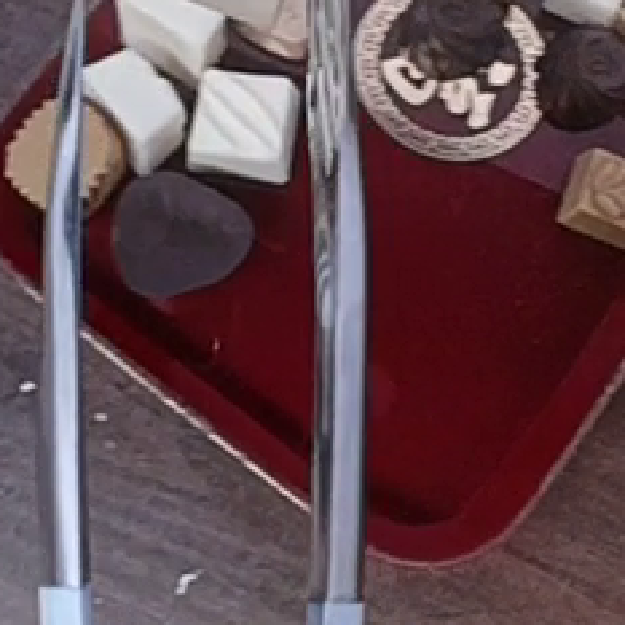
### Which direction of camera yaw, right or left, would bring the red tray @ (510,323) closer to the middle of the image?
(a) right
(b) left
a

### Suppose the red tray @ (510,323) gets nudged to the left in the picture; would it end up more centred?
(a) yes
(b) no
a

